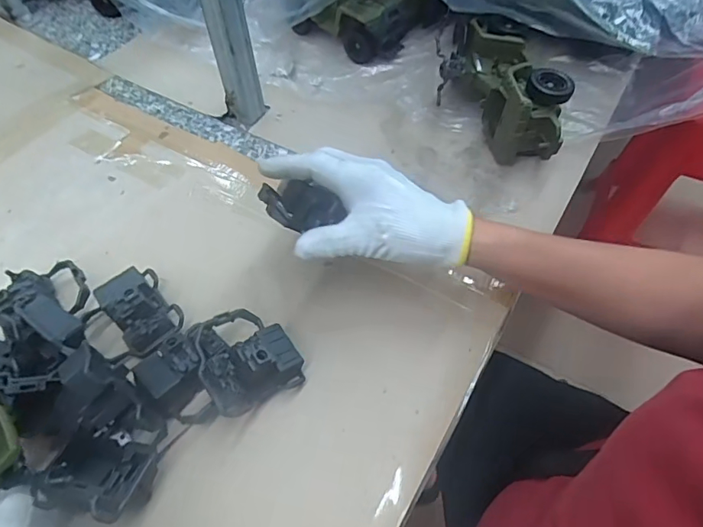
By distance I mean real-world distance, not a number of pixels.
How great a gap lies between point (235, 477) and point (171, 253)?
21.4 cm

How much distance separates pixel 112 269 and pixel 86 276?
0.022m

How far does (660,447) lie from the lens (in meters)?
0.229

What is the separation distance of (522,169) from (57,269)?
46.2cm

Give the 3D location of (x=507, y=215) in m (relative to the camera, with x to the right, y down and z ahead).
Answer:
(0.153, -0.047, 0.485)

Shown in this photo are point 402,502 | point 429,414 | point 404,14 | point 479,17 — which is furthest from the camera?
point 404,14

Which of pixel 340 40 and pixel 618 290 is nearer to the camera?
pixel 618 290

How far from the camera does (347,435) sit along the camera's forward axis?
0.355 metres

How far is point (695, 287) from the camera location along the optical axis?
0.358 m

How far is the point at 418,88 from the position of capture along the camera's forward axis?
1.952ft

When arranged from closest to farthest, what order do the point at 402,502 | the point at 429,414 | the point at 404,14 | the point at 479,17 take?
the point at 402,502 < the point at 429,414 < the point at 479,17 < the point at 404,14

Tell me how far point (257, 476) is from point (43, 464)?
0.154 metres

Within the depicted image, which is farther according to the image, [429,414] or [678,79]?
[678,79]

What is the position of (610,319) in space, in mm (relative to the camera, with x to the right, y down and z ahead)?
(204, 44, 388)

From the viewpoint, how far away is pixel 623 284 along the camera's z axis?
366 mm

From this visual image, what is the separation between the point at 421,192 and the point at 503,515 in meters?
0.256

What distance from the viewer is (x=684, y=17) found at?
18.00 inches

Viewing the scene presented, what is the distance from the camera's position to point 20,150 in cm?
54.6

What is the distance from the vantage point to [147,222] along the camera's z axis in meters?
0.482

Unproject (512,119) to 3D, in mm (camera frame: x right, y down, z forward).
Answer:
(156, -139, 479)

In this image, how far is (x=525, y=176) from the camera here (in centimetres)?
51.9

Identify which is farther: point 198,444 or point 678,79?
point 678,79

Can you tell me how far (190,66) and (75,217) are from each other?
0.276 metres
